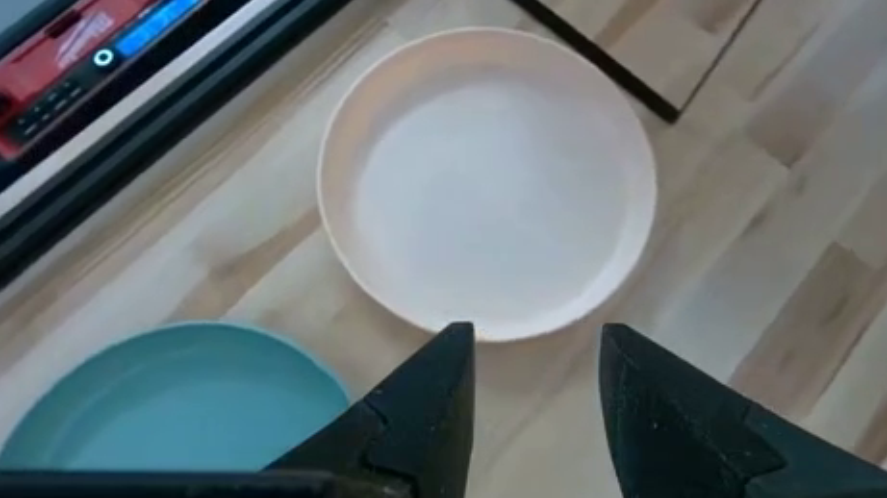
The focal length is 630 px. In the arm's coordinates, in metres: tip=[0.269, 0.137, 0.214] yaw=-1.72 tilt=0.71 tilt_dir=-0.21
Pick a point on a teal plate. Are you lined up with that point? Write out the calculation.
Teal plate: pixel (204, 395)
Spot straight below the gripper: (489, 435)
Gap right in the picture: about -0.144 m
Gap up in the picture: about 0.019 m
Picture right, in the arm's axes = (cos(yaw), sin(yaw)) = (cos(-1.72), sin(-1.72)) = (-0.149, -0.989)
Picture up, in the arm's axes = (-sin(yaw), cos(yaw)) = (0.989, -0.149)
Move = gap right * picture right + gap up * picture up = -0.144 * (-0.149, -0.989) + 0.019 * (0.989, -0.149) = (0.040, 0.140) m
New position = tip + move = (0.269, 0.137) + (0.040, 0.140) = (0.309, 0.277) m
Length of the move = sqrt(0.040^2 + 0.140^2) = 0.146 m
Lined up (within 0.02 m)? 0.146 >= 0.02, so no
